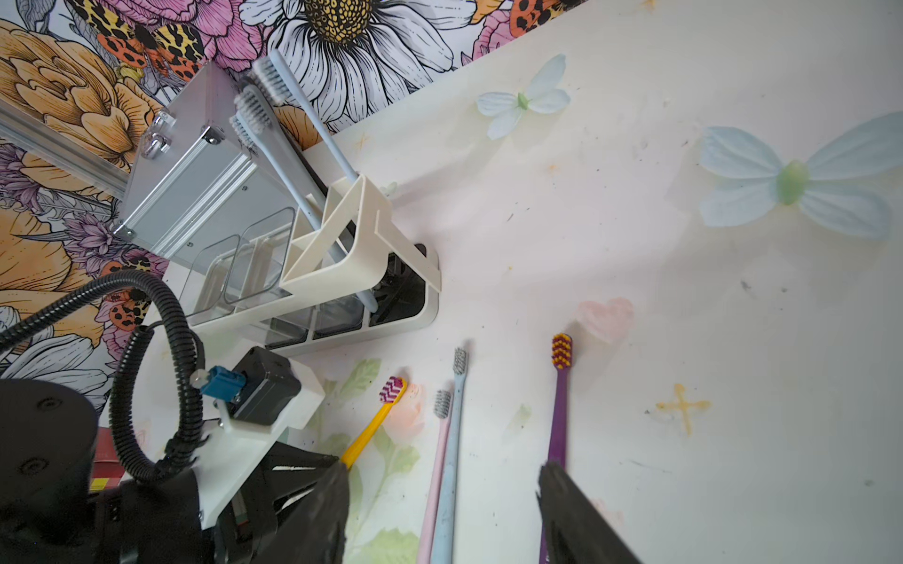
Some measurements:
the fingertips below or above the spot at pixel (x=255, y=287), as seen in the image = below
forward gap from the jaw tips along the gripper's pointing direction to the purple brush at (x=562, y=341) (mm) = 124
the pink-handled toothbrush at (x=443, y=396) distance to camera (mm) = 257
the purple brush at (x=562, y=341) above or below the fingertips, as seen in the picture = above
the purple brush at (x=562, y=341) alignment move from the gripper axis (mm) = 83 to the right, 40 down
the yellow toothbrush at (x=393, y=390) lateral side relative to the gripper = left
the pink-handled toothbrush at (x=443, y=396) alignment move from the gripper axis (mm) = 1 to the left, 96 down
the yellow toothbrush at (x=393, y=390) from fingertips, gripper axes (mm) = 47 to the left, 111 down, 155 forward
